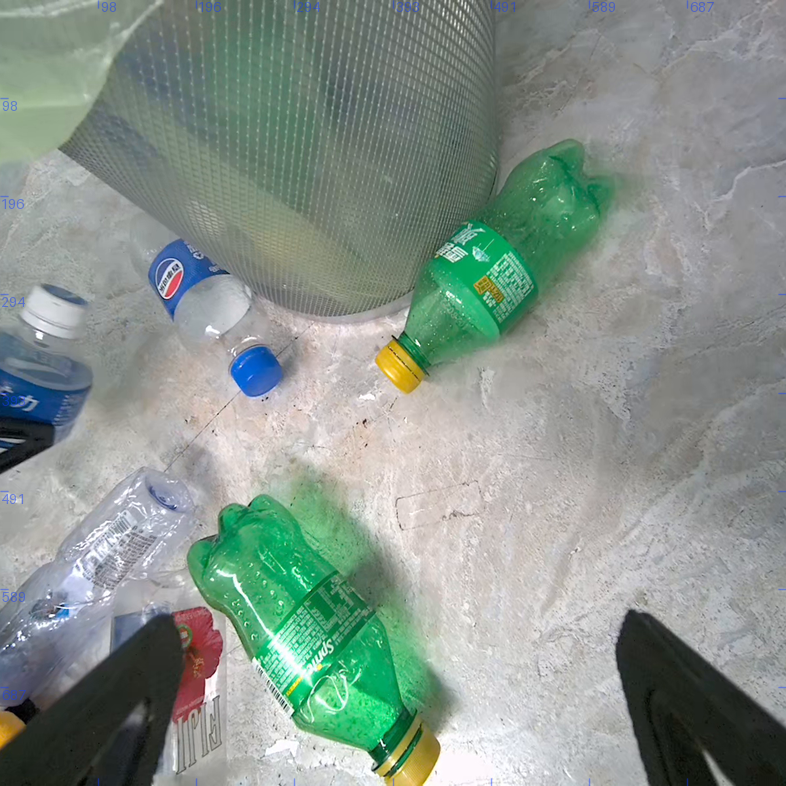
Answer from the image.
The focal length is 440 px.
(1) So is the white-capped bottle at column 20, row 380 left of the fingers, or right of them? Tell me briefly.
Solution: From what I can see, left.
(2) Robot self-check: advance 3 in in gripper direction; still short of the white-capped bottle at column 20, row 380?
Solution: yep
